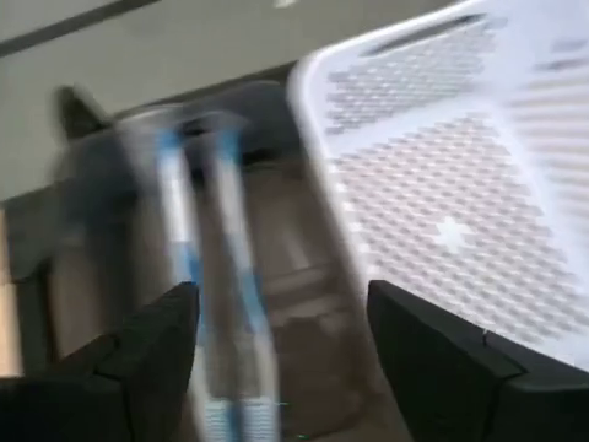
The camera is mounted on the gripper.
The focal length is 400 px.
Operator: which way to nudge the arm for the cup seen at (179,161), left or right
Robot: left
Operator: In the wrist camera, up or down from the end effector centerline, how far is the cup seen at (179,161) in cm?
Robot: up 1.5
